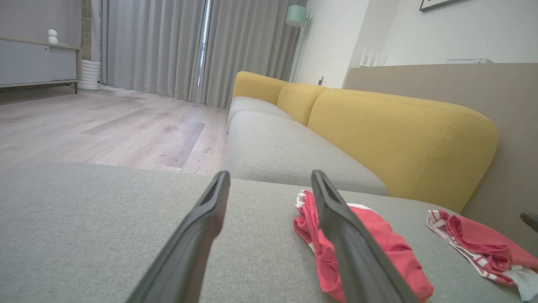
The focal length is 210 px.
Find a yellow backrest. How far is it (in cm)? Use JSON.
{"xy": [423, 141], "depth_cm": 71.0}
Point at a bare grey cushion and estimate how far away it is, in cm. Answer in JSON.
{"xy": [277, 150], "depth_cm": 75.1}
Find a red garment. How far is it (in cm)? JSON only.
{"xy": [395, 246], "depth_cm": 25.5}
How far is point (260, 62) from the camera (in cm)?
343.3
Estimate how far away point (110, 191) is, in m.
0.305
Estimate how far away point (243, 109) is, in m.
1.663
